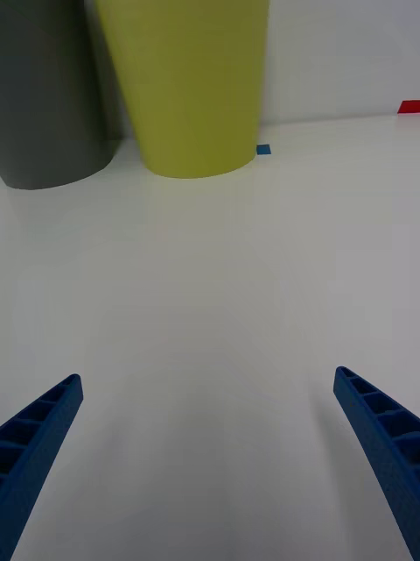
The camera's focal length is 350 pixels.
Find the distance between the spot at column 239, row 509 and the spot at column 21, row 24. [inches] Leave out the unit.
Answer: 17.3
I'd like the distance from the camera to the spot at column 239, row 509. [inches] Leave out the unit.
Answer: 6.0
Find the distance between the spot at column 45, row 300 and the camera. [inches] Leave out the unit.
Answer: 10.7
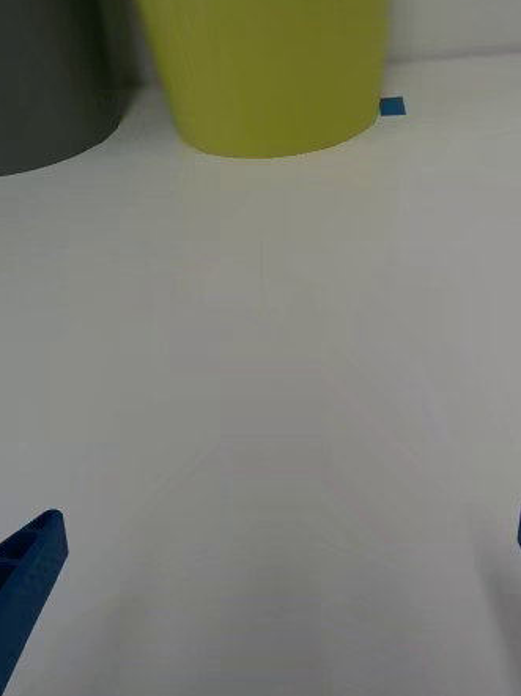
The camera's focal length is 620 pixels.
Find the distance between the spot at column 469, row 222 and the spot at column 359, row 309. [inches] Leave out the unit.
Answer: 3.8
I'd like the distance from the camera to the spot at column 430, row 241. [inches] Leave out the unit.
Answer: 12.7
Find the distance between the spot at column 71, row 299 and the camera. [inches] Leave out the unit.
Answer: 12.6
